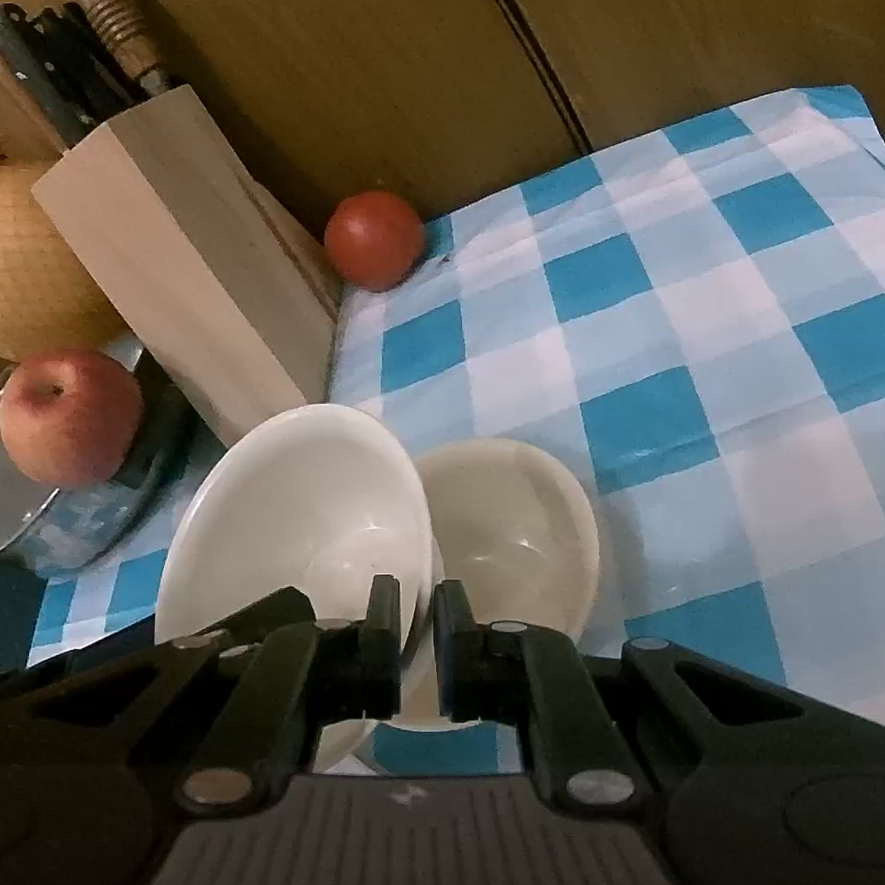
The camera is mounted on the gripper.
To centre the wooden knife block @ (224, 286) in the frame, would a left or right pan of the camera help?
left

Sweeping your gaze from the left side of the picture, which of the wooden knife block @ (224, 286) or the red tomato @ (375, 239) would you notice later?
the red tomato

